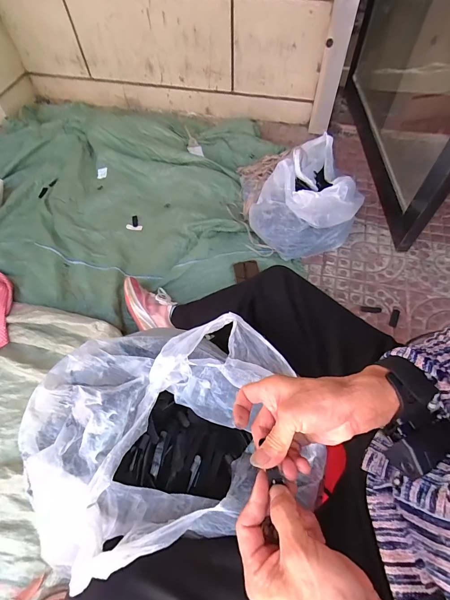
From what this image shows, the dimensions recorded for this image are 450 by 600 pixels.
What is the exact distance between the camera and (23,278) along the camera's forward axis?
3.274ft

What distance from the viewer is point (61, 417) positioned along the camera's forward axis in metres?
0.437

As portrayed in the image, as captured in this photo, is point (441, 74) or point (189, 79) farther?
point (441, 74)

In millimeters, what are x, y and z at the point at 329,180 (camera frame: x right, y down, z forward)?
(352, -403, 1041)

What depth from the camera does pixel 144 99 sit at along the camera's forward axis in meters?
1.404

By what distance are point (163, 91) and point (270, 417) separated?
1492 millimetres

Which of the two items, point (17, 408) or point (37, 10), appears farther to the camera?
point (37, 10)

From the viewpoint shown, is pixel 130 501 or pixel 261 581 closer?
pixel 261 581

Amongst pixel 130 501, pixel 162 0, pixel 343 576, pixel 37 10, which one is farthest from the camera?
pixel 37 10

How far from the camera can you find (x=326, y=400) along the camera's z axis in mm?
262

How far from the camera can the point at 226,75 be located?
125.2 centimetres

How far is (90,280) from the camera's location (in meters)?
0.972

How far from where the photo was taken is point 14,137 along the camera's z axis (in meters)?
1.308

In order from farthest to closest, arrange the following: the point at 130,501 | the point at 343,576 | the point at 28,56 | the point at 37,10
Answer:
the point at 28,56, the point at 37,10, the point at 130,501, the point at 343,576

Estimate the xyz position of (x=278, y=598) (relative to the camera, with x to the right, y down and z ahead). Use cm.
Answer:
(3.8, 20.9, 21.7)

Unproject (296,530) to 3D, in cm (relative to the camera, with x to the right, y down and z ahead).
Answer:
(5.2, 16.9, 22.8)

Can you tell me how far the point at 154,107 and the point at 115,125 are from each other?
0.282 m

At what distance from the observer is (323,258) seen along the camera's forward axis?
1.013 metres

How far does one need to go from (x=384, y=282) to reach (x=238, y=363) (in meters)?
0.718

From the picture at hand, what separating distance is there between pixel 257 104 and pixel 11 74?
1101 millimetres

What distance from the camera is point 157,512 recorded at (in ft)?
1.243

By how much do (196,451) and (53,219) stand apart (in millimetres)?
999

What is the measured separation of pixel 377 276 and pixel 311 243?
23.2cm
